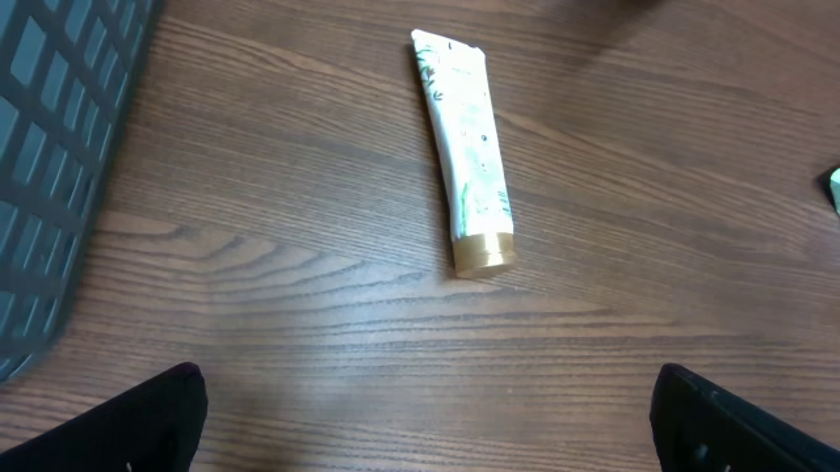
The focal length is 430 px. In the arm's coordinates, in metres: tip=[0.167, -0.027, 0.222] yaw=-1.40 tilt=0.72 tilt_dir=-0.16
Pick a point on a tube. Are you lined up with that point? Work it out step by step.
Tube: at (450, 60)
Going straight down, the gripper lands at: (332, 348)
Error right in the picture: about 0.083 m
Error up in the picture: about 0.234 m
Picture right, in the arm's axes = (cos(yaw), sin(yaw)) = (cos(-1.40), sin(-1.40)) = (0.170, -0.985)
Picture up, in the arm's axes = (-sin(yaw), cos(yaw)) = (0.985, 0.170)
Move = error right * picture right + error up * picture up = 0.083 * (0.170, -0.985) + 0.234 * (0.985, 0.170) = (0.245, -0.042) m
Goal = tip + move = (0.167, -0.027) + (0.245, -0.042) = (0.412, -0.069) m
Distance to move = sqrt(0.245^2 + (-0.042)^2) = 0.249 m
Lined up (within 0.02 m)? 0.249 >= 0.02, so no
